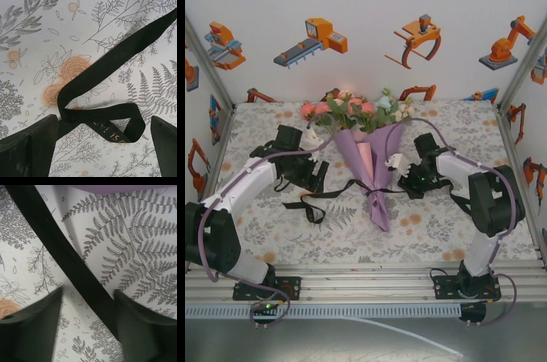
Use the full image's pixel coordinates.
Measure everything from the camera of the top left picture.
Which side of the fingers is the ribbon at (108, 69) on, and how far over? Use centimetres. Reply in plain English.
That's 0.6 cm to the right.
How far to go forward till I'm level with the ribbon at (108, 69)? Use centimetres. Reply in plain English.
About 9.4 cm, forward only.
